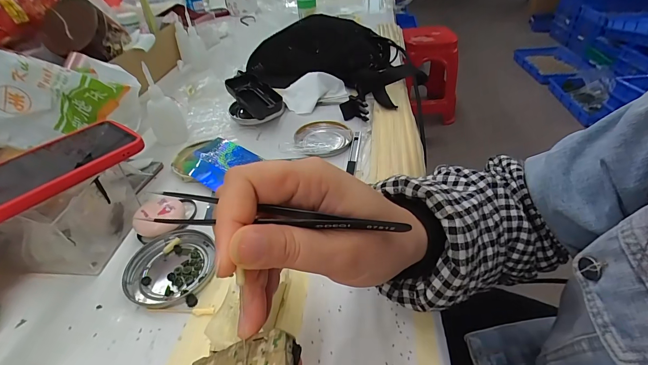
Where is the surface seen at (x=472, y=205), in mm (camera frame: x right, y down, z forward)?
(103, 16, 220)

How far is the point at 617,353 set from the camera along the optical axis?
0.647ft

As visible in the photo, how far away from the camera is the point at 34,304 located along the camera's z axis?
0.893ft

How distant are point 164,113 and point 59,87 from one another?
111 millimetres

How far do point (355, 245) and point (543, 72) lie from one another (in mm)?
2830

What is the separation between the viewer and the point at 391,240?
0.534ft

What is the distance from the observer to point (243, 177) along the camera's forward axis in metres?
0.141

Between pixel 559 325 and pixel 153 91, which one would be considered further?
pixel 153 91

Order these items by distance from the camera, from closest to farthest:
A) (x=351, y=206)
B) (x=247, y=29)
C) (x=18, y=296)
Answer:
(x=351, y=206) → (x=18, y=296) → (x=247, y=29)

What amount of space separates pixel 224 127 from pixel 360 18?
0.702 meters

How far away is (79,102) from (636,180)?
543 mm

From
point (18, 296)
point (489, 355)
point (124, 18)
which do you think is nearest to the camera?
point (18, 296)

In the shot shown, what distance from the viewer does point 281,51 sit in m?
0.618

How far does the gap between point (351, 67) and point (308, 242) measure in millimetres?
507

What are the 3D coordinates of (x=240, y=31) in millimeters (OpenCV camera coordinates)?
(-270, -490, 1029)

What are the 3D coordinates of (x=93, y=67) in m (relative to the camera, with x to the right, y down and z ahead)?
(-0.329, -0.164, 0.452)

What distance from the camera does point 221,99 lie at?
1.812 feet

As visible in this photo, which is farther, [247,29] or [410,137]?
[247,29]

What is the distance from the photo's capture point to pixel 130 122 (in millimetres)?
448

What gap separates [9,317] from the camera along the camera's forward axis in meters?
0.264

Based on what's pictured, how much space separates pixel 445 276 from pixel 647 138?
6.39 inches

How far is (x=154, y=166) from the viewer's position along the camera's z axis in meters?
0.404

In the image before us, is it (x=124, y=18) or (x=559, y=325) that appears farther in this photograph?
(x=124, y=18)
